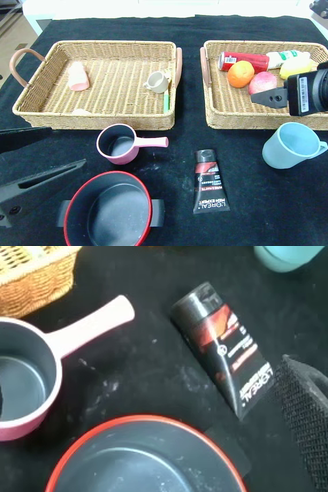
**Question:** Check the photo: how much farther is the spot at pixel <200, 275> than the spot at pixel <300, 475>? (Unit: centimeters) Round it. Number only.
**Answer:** 7

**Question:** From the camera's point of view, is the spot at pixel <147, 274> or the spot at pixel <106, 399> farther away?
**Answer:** spot at pixel <147, 274>

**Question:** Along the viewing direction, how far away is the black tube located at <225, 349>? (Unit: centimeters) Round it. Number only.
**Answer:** 37

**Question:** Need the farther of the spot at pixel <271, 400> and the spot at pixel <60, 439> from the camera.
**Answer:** spot at pixel <271, 400>

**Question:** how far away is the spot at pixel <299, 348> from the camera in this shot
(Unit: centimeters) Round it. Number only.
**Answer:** 45

